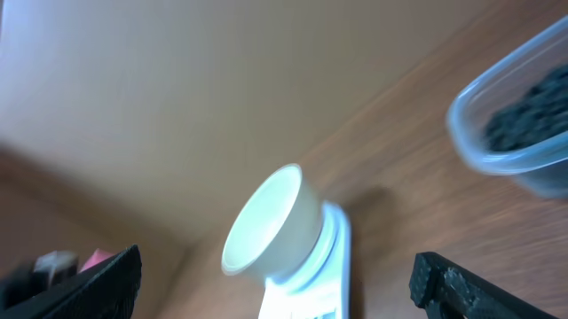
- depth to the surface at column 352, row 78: 0.583 metres.
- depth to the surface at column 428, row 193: 0.324 metres.
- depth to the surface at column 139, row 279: 0.094 metres.
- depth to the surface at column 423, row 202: 0.320 metres.
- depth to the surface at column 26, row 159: 0.978 metres.
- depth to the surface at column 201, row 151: 0.796 metres.
